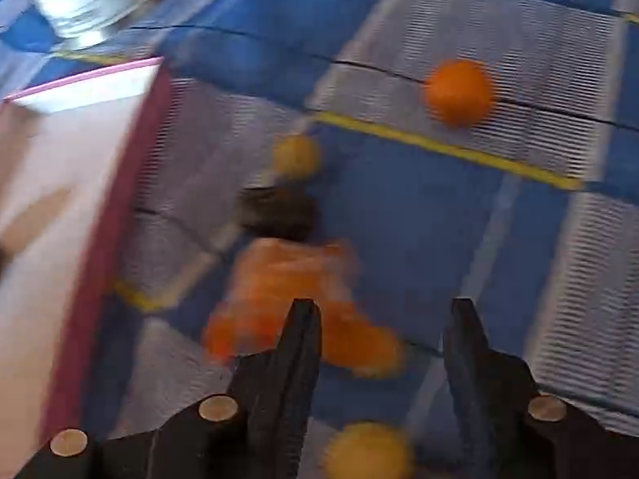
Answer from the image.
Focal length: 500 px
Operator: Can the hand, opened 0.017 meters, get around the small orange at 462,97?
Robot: No
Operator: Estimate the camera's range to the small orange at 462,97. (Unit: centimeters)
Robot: Roughly 27.1 centimeters
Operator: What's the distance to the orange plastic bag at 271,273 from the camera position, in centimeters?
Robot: Roughly 19.5 centimeters
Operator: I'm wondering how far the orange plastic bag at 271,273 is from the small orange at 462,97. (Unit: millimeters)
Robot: Roughly 143 millimeters
